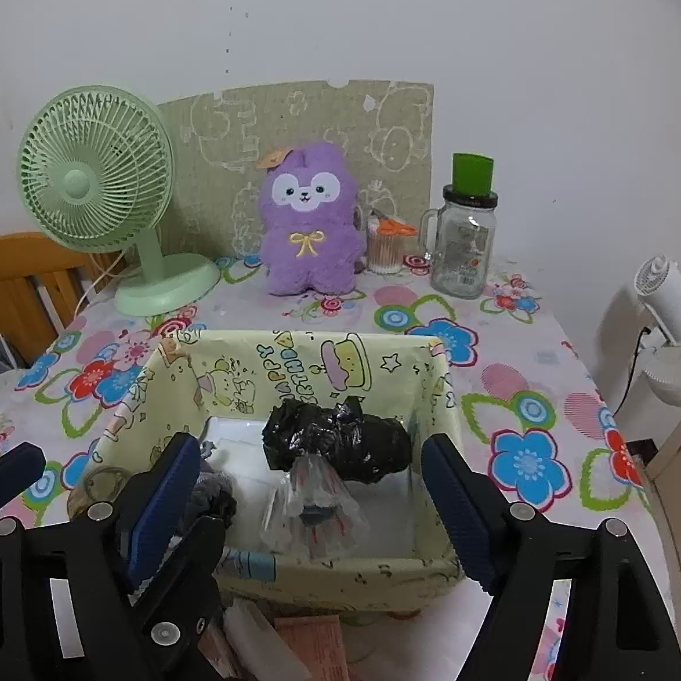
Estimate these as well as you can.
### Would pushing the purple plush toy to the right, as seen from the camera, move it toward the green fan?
No.

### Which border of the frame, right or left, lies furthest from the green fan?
Right.

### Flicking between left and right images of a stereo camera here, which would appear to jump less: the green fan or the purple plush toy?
The purple plush toy.

